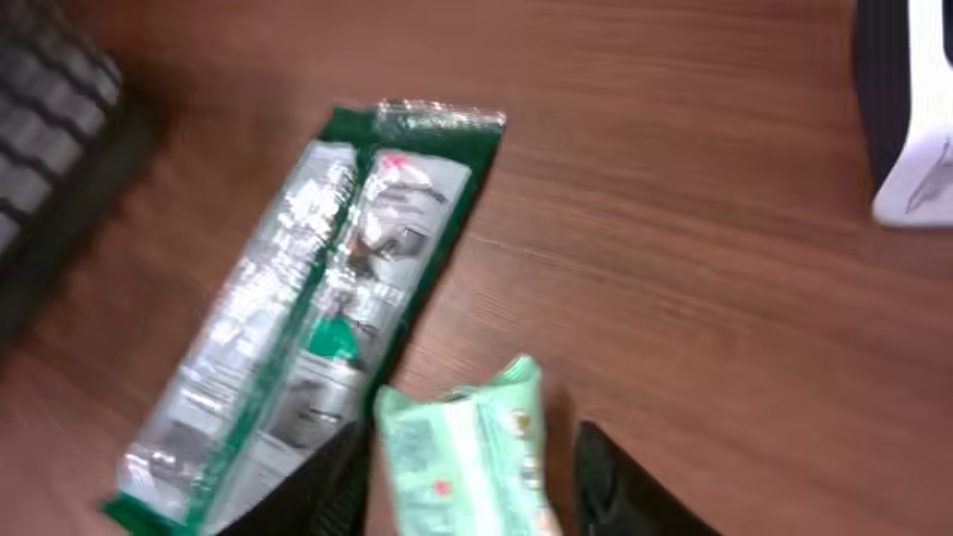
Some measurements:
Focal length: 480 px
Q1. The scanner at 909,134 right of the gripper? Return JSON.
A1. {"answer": true}

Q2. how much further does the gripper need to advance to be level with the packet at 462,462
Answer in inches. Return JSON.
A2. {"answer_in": 3.0}

